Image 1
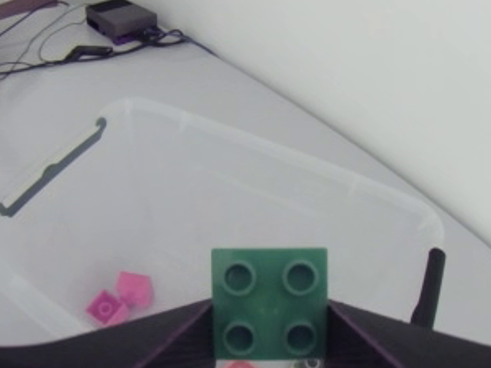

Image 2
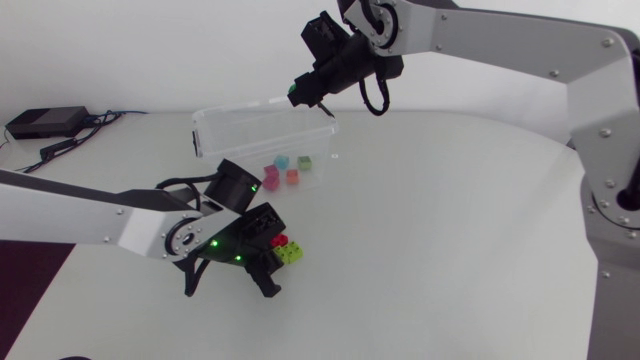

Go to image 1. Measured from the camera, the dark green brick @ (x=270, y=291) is 9.7 cm away.
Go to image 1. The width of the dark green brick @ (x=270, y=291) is 3.0 cm.
